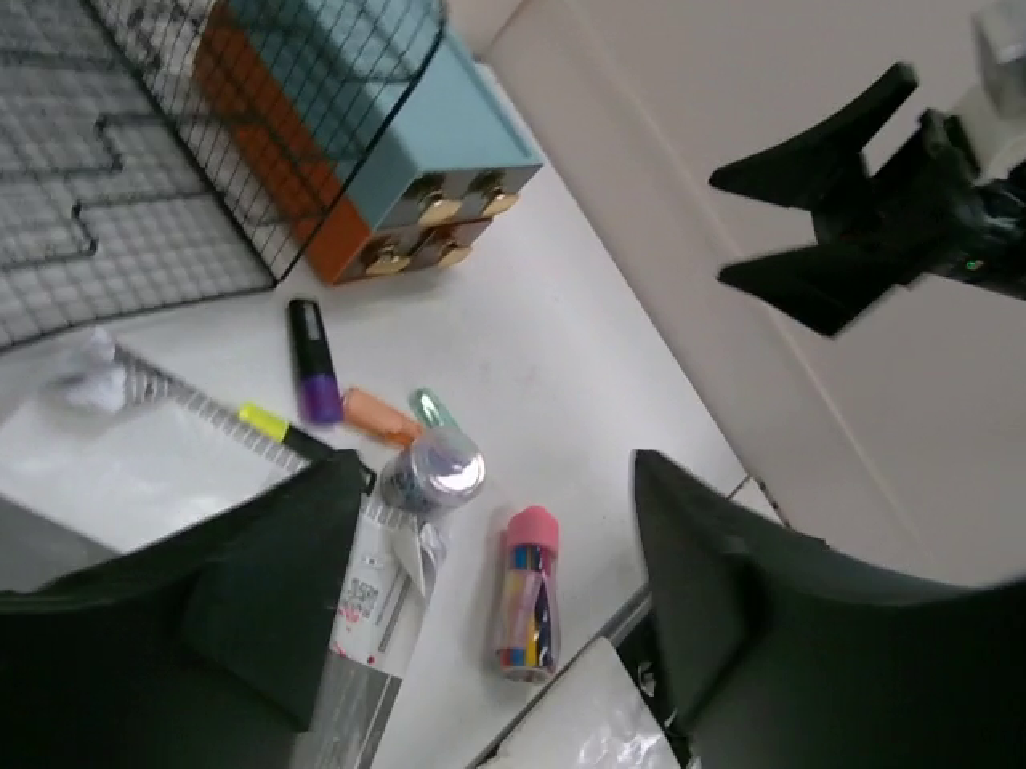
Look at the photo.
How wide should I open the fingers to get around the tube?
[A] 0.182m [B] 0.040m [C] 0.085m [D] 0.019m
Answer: [B] 0.040m
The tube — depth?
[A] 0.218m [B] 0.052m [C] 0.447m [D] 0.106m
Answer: [C] 0.447m
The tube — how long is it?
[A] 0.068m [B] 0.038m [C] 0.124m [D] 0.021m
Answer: [C] 0.124m
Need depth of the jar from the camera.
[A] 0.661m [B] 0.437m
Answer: [B] 0.437m
